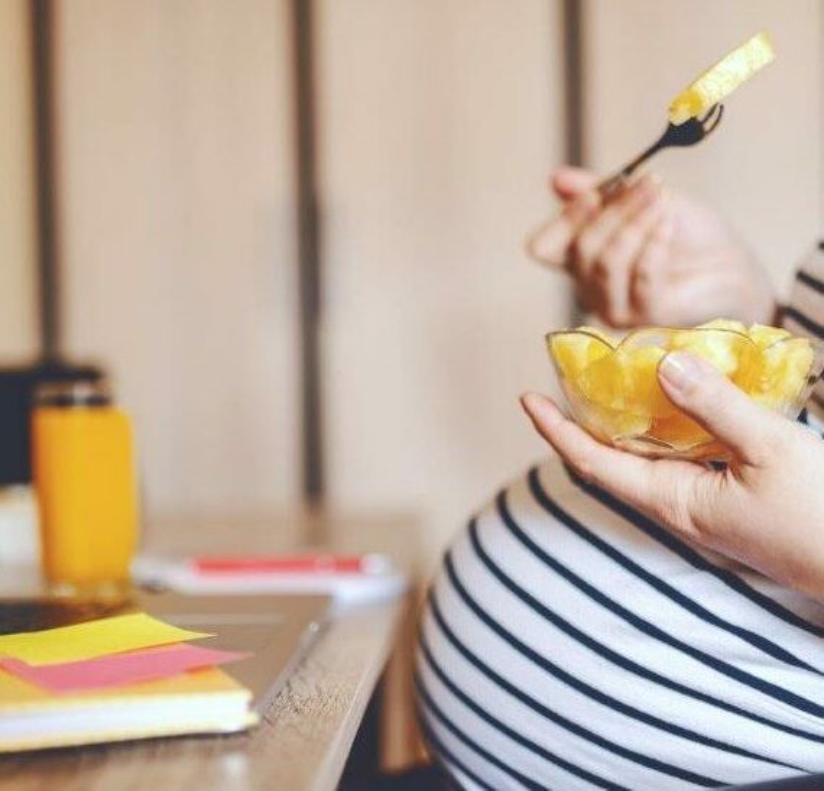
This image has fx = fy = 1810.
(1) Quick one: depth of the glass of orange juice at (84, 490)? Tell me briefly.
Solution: 99.1 centimetres, roughly.
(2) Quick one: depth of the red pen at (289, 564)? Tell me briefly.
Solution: 103.1 centimetres, roughly.
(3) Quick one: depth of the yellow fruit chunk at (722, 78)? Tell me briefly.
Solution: 80.8 centimetres, roughly.
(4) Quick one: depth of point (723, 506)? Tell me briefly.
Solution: 70.6 centimetres, roughly.
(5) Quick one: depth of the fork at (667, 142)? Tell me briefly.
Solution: 87.2 centimetres, roughly.
